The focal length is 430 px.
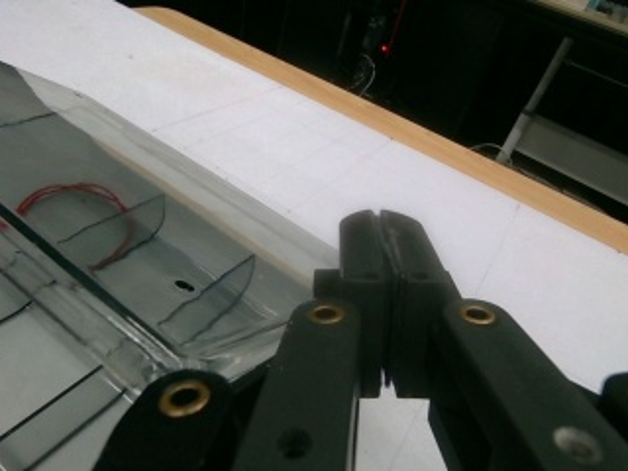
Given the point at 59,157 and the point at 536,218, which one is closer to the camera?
the point at 59,157

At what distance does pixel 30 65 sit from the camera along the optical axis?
0.341m

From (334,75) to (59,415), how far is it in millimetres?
1752

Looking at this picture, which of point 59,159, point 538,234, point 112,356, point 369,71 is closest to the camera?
point 112,356

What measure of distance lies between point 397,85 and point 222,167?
5.825 ft

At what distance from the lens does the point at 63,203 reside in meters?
0.232

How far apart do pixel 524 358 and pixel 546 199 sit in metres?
0.382

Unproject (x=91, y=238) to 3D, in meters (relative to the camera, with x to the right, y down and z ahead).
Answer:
(-0.108, 0.001, 0.216)

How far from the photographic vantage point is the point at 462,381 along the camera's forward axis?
0.203 feet

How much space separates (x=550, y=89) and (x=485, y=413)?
1.624 m

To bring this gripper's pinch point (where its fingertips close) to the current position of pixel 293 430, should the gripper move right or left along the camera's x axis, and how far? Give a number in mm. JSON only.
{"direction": "left", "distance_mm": 19}

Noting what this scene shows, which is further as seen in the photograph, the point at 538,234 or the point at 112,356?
the point at 538,234

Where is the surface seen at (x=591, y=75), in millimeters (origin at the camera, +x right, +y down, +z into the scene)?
(893, -515, 1304)

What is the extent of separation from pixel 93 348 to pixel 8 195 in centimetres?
11.2

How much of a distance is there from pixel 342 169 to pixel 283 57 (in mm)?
1311

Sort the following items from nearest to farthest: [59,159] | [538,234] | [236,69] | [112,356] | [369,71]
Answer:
[112,356], [59,159], [538,234], [236,69], [369,71]

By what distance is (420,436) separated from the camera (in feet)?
0.560

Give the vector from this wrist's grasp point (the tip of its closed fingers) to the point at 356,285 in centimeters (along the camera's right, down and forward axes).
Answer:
(-0.8, 0.3, -3.0)

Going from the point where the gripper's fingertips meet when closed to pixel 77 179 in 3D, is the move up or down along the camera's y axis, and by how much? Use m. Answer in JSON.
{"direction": "up", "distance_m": 0.038}

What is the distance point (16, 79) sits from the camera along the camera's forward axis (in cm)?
31.9

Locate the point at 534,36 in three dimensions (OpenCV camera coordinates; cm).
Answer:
(71.7, -64.8, 133.0)

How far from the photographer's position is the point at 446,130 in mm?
1635

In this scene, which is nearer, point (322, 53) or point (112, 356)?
point (112, 356)

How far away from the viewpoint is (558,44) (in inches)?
51.33

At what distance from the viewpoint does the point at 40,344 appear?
171 millimetres

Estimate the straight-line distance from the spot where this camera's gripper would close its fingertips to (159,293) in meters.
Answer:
0.126

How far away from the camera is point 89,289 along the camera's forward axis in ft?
0.613
